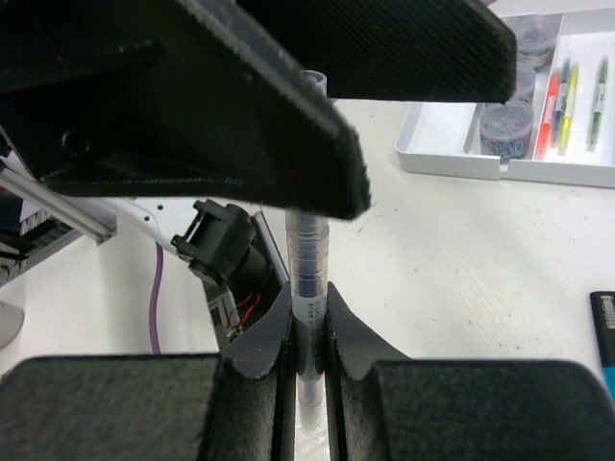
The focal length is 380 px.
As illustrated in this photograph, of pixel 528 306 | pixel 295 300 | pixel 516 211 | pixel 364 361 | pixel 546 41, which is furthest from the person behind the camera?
pixel 546 41

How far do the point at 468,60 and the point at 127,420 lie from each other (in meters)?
0.081

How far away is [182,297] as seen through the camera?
0.570 m

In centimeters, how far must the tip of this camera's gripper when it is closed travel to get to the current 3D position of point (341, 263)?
35.5

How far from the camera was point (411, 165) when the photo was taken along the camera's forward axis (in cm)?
51.5

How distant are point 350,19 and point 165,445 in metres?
0.089

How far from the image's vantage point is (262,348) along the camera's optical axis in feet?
0.273

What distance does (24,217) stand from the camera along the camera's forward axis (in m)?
0.966

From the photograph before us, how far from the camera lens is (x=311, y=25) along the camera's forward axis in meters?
0.094

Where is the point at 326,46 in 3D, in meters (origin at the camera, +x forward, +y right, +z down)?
(0.094, 0.003, -0.048)

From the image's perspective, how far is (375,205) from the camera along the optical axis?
527 millimetres

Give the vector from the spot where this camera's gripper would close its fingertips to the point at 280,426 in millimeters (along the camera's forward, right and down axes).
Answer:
(-69, -6, 23)

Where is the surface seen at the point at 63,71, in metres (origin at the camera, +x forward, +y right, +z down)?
(0.067, -0.045, -0.030)

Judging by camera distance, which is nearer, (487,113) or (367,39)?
(367,39)

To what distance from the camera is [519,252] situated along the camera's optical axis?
0.422 meters

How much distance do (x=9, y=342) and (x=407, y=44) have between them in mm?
847

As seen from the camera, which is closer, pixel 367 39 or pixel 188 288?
pixel 367 39

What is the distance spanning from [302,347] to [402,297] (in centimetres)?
35.3

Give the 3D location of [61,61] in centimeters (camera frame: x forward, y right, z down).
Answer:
(6.9, -4.7, -3.2)

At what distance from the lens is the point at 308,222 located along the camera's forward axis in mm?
89

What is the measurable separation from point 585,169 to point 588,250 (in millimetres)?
88

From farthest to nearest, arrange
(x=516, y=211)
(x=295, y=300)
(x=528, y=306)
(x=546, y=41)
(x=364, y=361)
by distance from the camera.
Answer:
(x=546, y=41), (x=516, y=211), (x=528, y=306), (x=295, y=300), (x=364, y=361)

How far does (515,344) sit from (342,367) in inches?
14.81

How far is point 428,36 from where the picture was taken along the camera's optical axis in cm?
7.7

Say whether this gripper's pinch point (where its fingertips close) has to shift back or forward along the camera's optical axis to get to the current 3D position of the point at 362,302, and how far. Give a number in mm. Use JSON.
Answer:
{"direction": "forward", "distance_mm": 315}

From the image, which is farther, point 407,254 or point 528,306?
point 407,254

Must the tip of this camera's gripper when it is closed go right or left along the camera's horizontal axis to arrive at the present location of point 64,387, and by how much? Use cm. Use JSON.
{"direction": "left", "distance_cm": 2.0}
